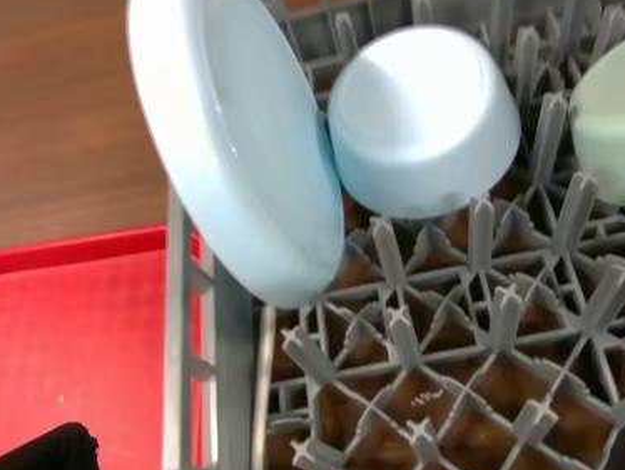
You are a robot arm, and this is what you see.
The grey pegged dishwasher rack at (x=492, y=373) sits on which side of the fingers, left or right? Format: JSON -> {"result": "right"}
What distance along the pointing axis separates the jaws from the grey pegged dishwasher rack at (x=492, y=373)? (in m) Format: JSON -> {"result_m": 0.193}
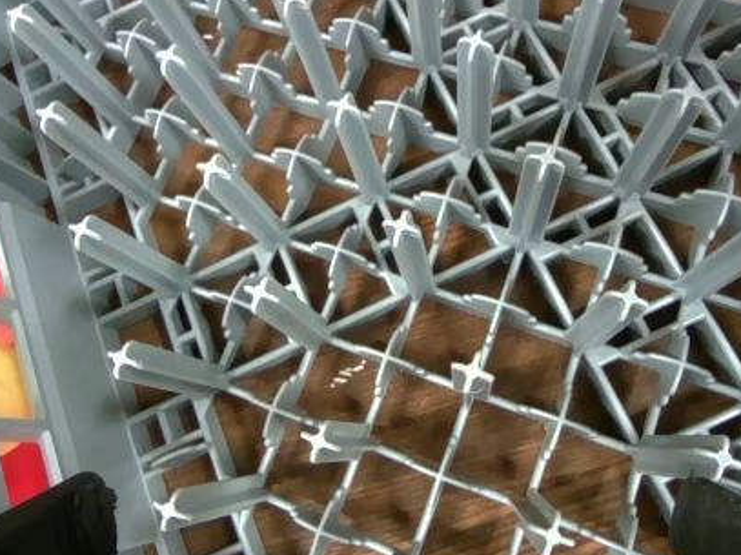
What distance along the pointing axis separates the jaws from the grey dishwasher rack at (x=412, y=257)? (in m) Format: JSON -> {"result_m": 0.132}
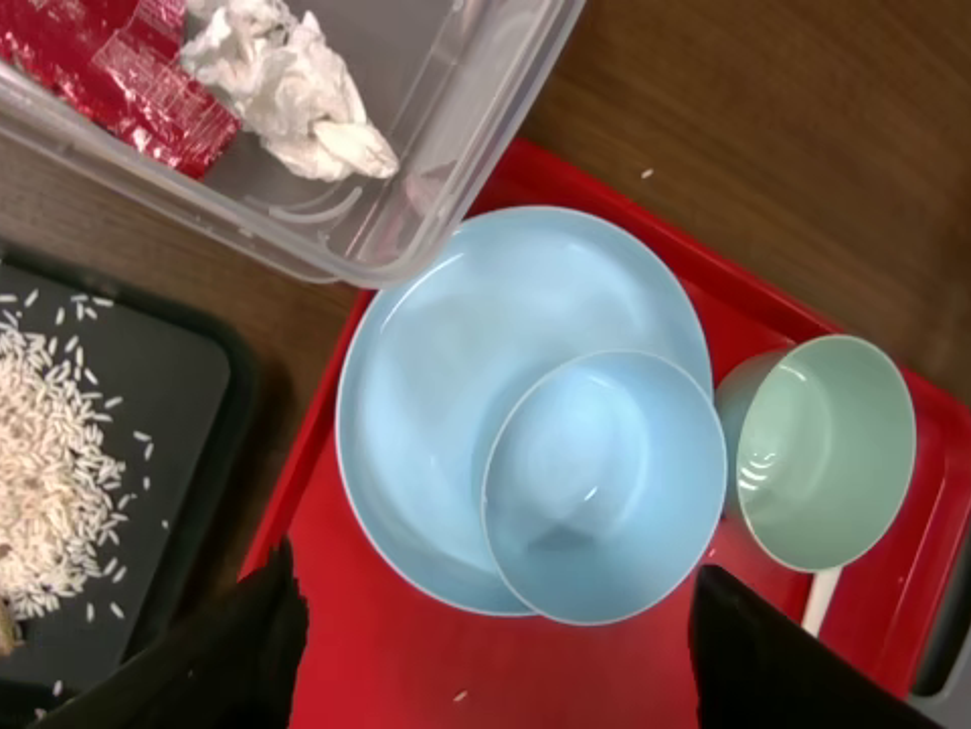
What distance along the pointing axis separates the jaws from the red wrapper? (in m) Format: JSON -> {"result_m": 0.170}
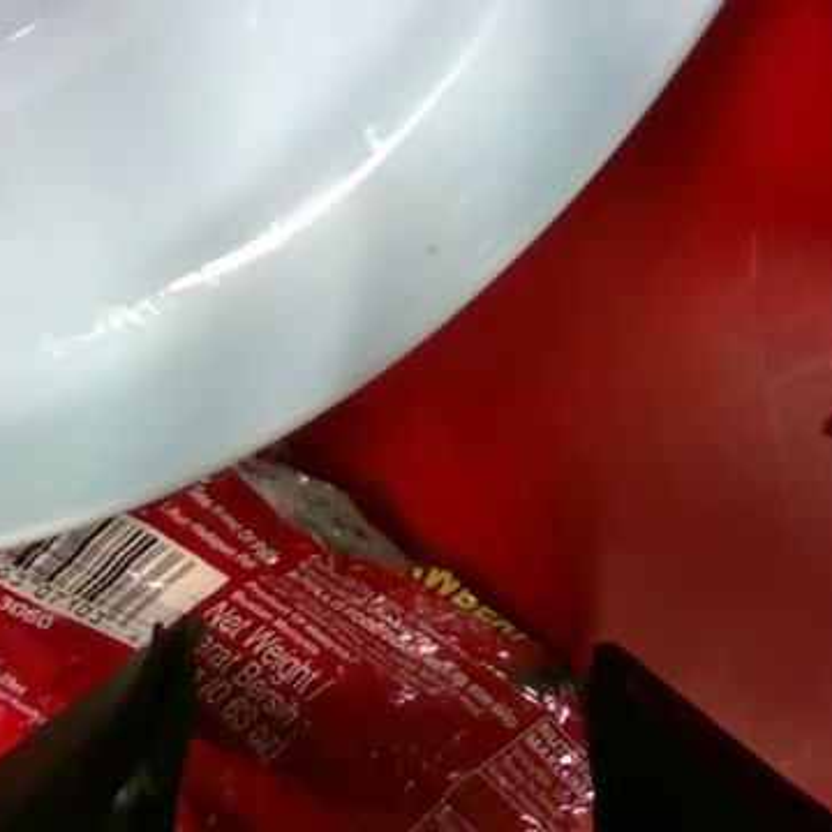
What distance along the pointing axis separates the jaws from the red tray at (x=805, y=417)? (in m) Format: JSON -> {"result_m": 0.011}
